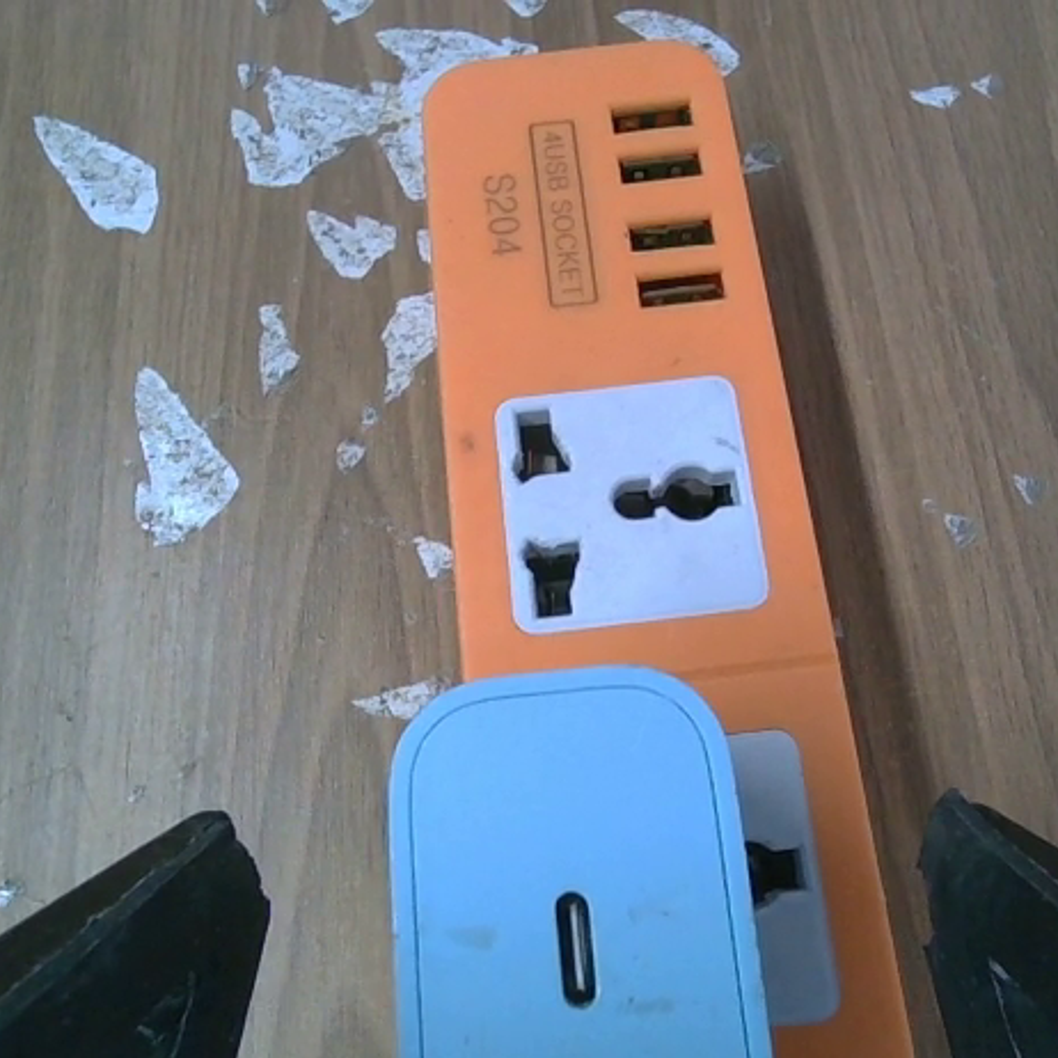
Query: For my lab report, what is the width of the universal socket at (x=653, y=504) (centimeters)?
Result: 3.4cm
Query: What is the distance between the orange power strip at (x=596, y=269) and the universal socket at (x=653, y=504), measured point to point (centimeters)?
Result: 3.7cm
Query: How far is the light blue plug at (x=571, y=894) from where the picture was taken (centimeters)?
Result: 6.9cm
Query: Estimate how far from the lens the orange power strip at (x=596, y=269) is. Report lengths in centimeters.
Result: 13.2cm
